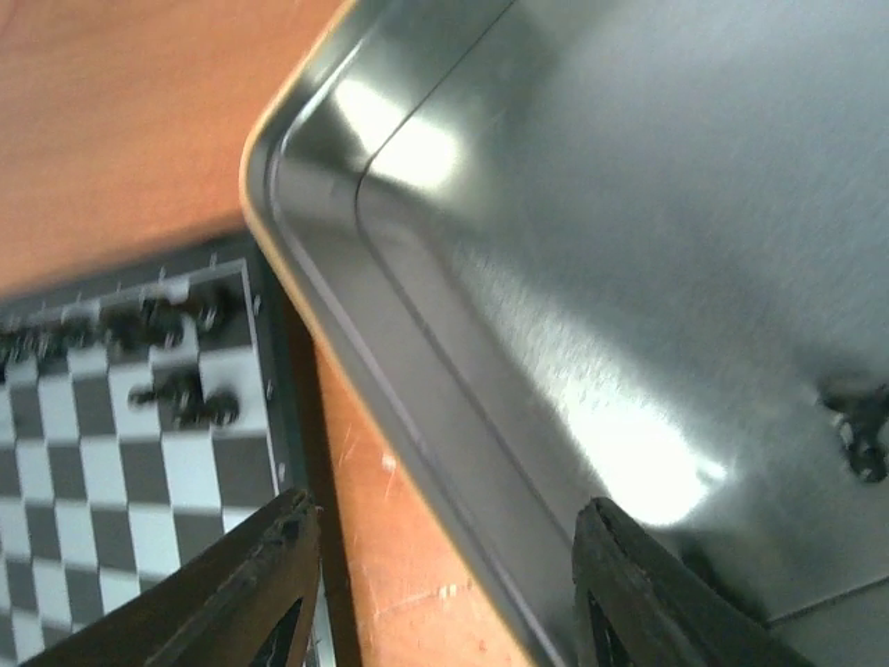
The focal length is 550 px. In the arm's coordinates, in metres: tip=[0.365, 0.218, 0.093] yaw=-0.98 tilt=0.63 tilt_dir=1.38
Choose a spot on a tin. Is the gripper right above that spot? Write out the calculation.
Tin: at (585, 250)
Going straight down, the gripper lands at: (573, 424)
Offset right in the image ≈ 0.003 m
Offset up in the image ≈ 0.052 m
Image right, in the arm's axes = (cos(yaw), sin(yaw)) = (cos(-0.98), sin(-0.98)) = (0.557, -0.830)
Image up, in the arm's axes = (-sin(yaw), cos(yaw)) = (0.830, 0.557)
Move = offset right × image right + offset up × image up = 0.003 × (0.557, -0.830) + 0.052 × (0.830, 0.557) = (0.045, 0.026) m
Goal = tip + move = (0.365, 0.218) + (0.045, 0.026) = (0.410, 0.244) m
Length of the move = √(0.045² + 0.026²) = 0.052 m
Lined up (within 0.02 m)? 0.052 ≥ 0.02, so no
